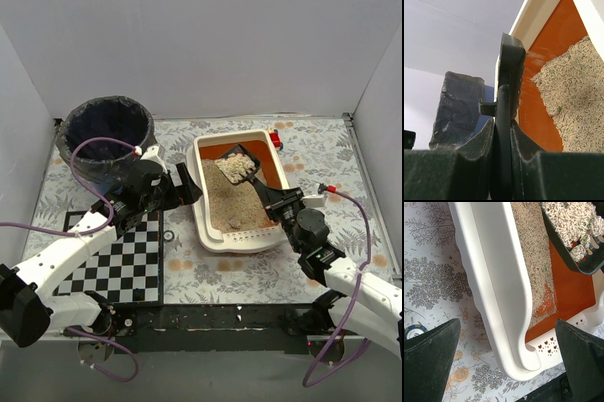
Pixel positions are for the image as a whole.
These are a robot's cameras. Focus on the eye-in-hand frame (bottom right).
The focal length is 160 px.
- Is the scoop at x=583, y=235 found on the right side of the jaws from the camera's view? (Y/N)
- Y
- what's the forward distance to the scoop at x=583, y=235 from the fingertips along the tool axis
- 5.1 inches
